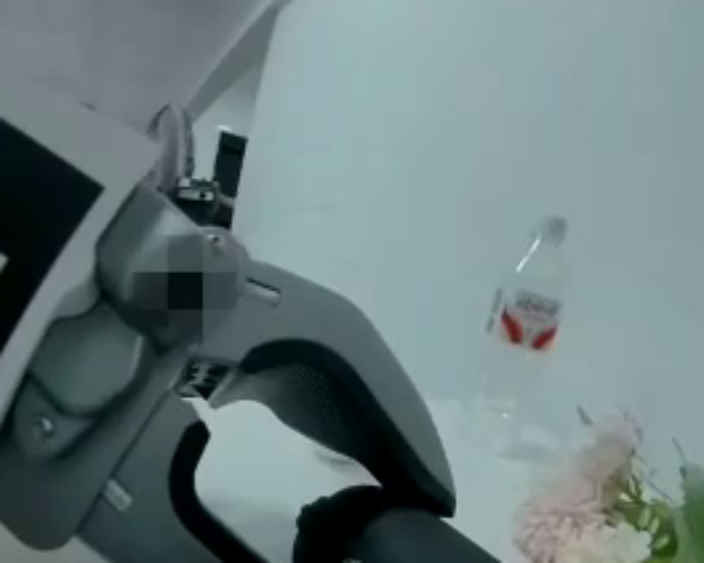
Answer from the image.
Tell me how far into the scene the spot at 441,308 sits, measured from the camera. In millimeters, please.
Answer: About 776 millimeters from the camera.
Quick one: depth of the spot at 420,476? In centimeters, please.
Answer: Looks like 13.1 centimeters.
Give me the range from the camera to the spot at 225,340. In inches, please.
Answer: The spot at 225,340 sits about 4.9 inches away.
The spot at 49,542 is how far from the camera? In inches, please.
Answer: Its depth is about 3.3 inches.
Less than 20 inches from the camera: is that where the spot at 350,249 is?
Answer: Nope
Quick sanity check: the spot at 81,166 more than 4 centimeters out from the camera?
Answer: Yep
